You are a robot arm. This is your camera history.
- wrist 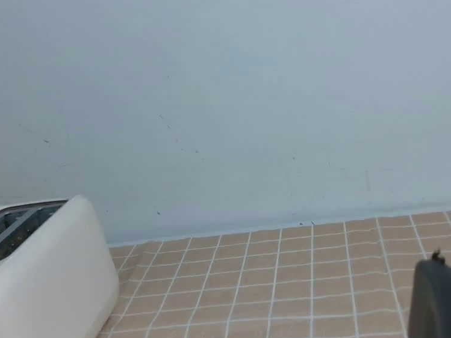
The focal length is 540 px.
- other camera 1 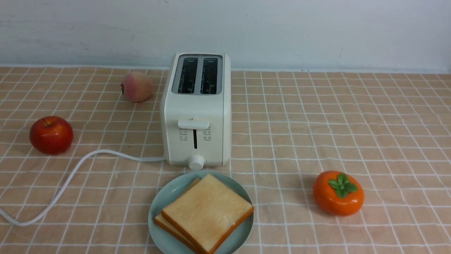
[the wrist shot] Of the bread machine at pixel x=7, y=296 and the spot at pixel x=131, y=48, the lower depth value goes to the bread machine at pixel x=7, y=296.
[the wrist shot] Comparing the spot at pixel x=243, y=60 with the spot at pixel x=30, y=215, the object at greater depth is the spot at pixel x=243, y=60.
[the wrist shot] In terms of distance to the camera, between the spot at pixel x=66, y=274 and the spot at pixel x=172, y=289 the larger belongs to the spot at pixel x=172, y=289.
